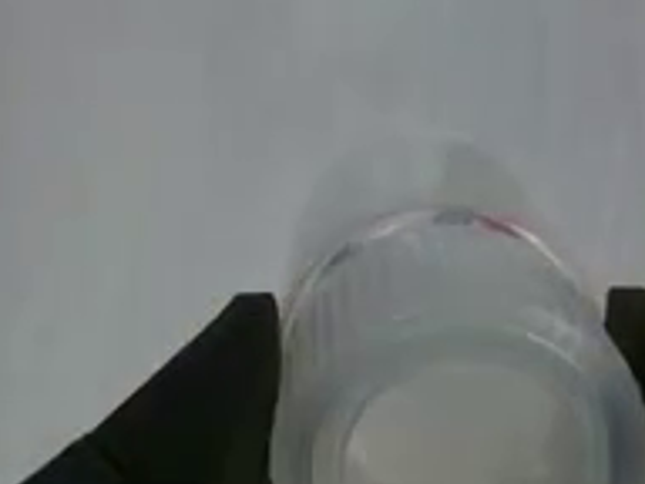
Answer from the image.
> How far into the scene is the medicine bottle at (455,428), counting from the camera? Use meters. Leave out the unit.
0.089
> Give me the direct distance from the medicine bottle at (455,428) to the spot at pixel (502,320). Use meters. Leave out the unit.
0.009
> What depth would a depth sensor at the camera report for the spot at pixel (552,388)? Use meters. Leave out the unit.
0.088
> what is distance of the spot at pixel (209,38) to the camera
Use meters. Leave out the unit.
0.281
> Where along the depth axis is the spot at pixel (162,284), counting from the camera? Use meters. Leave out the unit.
0.261
